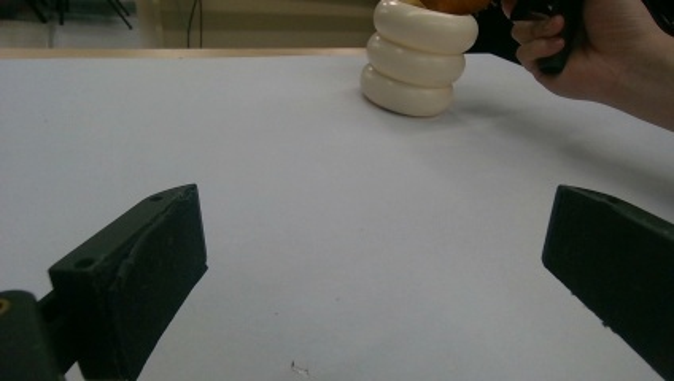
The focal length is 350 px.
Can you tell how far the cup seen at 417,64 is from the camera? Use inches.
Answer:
12.8
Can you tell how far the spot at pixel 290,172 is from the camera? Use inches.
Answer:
9.5
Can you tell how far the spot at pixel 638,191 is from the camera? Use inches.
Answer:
12.3
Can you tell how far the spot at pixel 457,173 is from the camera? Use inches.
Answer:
11.1
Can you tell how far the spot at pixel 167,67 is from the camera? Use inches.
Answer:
14.1
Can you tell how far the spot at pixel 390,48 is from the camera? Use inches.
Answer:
13.0
